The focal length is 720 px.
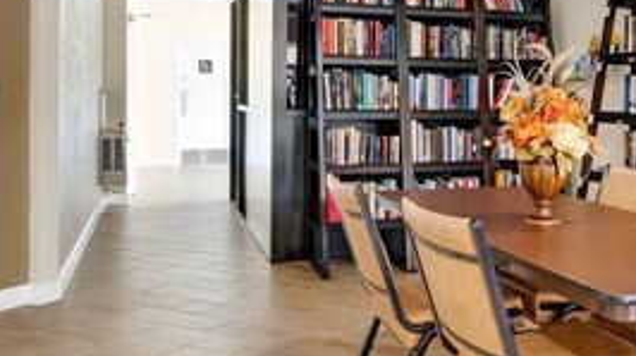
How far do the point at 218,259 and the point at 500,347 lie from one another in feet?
13.3

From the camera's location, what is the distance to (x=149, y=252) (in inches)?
238

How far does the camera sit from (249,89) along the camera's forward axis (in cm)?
692

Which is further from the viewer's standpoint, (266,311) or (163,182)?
(163,182)

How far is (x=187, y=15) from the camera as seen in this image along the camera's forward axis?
472 inches

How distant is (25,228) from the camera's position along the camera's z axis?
4.57 m

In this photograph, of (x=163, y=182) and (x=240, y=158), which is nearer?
(x=240, y=158)

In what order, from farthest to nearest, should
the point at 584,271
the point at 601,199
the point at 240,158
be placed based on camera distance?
1. the point at 240,158
2. the point at 601,199
3. the point at 584,271

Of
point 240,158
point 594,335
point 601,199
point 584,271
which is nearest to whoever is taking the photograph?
point 584,271

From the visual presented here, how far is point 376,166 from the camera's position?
514 cm

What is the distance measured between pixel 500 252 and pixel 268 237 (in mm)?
3571

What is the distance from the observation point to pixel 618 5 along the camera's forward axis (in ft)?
13.4

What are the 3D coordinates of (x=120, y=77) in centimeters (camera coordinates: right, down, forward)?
(-215, -117, 861)

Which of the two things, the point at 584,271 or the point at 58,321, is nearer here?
the point at 584,271

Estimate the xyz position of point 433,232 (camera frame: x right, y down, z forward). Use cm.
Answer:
(31, 14, 192)

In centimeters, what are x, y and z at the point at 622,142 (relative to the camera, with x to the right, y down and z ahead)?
(207, -23, 464)

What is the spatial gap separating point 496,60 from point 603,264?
3643 mm

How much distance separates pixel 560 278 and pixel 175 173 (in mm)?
9926

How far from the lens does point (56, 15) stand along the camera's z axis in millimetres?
4510

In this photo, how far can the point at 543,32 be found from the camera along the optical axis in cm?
538

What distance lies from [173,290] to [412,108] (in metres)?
1.96

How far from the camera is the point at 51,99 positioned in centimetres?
455

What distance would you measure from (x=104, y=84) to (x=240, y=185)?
6.43 ft
